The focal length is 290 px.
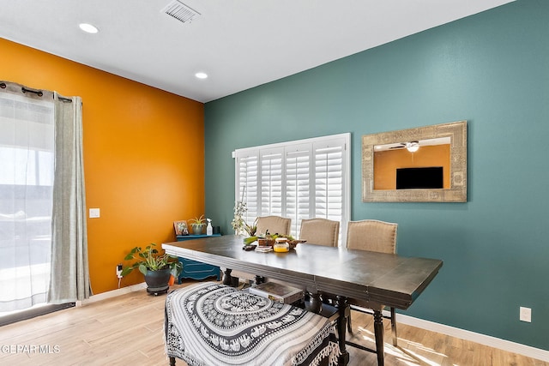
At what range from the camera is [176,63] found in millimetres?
3533

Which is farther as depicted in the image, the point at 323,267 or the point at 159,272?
the point at 159,272

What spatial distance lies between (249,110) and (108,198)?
2301 mm

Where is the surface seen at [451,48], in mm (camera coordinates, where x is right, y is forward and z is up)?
(1663, 2705, 1264)

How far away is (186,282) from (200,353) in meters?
2.78

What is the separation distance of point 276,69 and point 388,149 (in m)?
1.76

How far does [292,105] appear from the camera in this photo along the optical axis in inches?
153

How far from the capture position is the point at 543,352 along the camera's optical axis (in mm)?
2234

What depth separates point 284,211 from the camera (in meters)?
3.88

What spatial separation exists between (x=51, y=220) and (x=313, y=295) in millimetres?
2998

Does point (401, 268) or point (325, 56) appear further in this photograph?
point (325, 56)

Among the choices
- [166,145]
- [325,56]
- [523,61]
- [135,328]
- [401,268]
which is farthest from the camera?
[166,145]

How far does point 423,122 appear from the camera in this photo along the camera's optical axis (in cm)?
284

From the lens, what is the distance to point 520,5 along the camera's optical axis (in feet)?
7.84

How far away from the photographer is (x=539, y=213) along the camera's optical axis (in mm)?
2281

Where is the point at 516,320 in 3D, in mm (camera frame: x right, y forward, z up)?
(1979, 2354, -1121)

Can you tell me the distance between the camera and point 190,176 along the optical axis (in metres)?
4.78

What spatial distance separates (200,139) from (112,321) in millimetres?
3007

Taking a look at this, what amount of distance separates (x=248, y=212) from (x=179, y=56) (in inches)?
89.1

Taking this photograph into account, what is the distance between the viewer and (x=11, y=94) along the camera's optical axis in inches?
115

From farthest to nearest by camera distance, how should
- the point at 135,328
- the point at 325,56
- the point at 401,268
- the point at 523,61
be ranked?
the point at 325,56 → the point at 135,328 → the point at 523,61 → the point at 401,268

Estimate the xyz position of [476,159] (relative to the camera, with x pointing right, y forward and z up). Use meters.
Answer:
(1.79, 2.56, 0.21)

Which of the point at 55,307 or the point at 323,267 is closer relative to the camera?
the point at 323,267
